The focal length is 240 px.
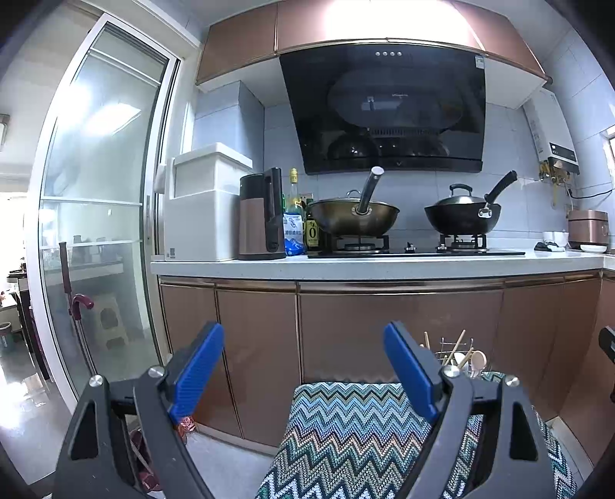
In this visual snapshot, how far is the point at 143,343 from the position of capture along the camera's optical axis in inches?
33.55

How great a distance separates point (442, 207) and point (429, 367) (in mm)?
783

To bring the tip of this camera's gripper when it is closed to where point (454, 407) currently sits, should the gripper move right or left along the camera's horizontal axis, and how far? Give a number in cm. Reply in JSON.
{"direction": "right", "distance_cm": 4.8}

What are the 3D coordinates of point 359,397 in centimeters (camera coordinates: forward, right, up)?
(51.3, 13.9, -35.2)

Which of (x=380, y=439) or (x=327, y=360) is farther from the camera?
(x=327, y=360)

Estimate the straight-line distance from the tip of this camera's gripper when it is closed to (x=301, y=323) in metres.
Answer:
0.499

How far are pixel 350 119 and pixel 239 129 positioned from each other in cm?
48.7

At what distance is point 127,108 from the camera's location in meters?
0.677

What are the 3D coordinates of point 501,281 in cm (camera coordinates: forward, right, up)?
(46.0, 51.9, -6.3)

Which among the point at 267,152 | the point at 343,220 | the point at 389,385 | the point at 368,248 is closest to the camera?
the point at 389,385

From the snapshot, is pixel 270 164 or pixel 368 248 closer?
pixel 368 248

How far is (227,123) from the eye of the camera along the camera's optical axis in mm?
896

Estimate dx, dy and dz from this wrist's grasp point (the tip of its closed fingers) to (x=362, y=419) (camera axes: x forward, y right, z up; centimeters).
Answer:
(29.7, 13.0, -32.6)

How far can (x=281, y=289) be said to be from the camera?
2.019ft

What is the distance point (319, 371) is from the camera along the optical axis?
61.3 centimetres

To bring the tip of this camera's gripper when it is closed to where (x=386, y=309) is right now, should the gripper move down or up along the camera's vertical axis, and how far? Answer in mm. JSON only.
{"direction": "down", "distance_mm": 93}

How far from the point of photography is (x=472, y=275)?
0.478 metres

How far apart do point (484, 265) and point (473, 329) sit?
17.7cm

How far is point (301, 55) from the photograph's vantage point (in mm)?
687

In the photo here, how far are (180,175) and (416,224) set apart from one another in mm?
1022

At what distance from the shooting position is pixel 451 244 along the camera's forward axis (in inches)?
30.66

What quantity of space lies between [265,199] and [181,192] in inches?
12.52

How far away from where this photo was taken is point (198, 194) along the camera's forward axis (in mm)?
663

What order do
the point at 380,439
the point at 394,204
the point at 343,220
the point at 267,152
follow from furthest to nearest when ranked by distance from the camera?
the point at 267,152
the point at 394,204
the point at 343,220
the point at 380,439

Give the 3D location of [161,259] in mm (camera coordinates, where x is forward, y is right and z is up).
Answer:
(740, -516, -5)

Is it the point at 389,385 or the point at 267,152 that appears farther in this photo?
the point at 267,152

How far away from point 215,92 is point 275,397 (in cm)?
134.0
